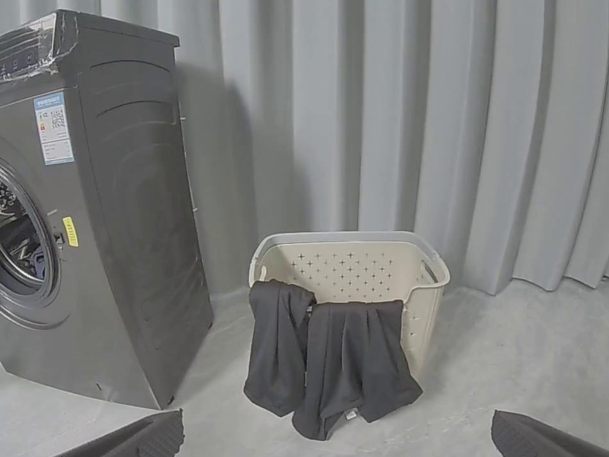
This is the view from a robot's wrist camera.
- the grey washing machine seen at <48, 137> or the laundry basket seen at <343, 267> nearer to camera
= grey washing machine
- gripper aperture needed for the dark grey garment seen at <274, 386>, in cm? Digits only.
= 9.5
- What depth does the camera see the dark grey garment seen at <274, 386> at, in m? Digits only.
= 0.545
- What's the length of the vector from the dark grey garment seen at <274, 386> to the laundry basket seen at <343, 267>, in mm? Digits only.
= 363
